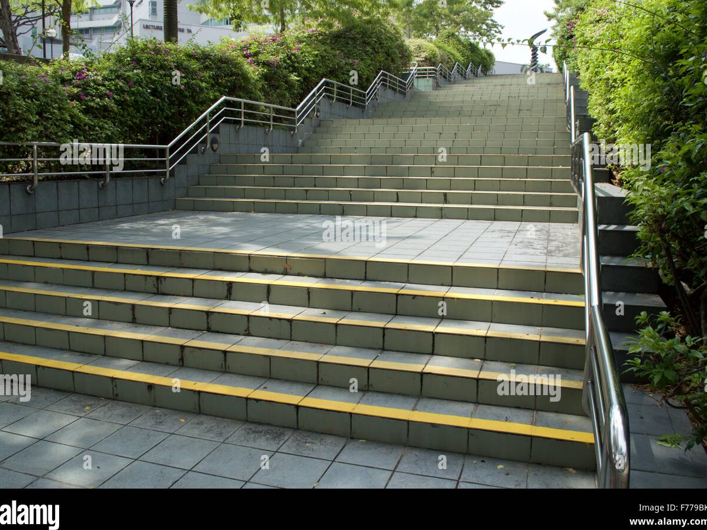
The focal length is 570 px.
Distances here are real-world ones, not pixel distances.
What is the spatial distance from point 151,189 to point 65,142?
1730mm

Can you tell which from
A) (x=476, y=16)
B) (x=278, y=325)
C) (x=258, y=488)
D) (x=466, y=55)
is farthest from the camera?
(x=476, y=16)

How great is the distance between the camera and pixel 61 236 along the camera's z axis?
757cm

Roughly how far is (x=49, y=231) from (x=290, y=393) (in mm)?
5369

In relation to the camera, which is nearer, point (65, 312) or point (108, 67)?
point (65, 312)

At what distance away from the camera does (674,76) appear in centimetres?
465

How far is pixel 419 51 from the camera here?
2391cm

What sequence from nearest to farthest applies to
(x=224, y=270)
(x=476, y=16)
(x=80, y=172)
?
(x=224, y=270), (x=80, y=172), (x=476, y=16)

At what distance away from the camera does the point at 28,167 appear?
328 inches

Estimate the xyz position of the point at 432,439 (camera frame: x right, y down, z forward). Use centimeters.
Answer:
(54, 119, 387)

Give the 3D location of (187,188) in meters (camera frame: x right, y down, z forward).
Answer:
(-3.12, -1.43, 10.69)

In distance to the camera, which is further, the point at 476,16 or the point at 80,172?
the point at 476,16

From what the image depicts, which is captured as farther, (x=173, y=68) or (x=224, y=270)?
(x=173, y=68)

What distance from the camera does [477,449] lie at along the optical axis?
12.4ft

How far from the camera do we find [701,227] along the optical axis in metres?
3.88

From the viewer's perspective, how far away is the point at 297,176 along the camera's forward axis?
10799 mm

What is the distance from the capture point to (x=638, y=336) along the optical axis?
4439mm

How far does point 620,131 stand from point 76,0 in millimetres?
24029

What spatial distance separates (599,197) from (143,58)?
817 centimetres

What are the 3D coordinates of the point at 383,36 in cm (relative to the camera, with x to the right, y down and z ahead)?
(99, -749, 1855)

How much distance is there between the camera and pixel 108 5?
73.9 meters

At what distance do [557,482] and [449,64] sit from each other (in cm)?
2531
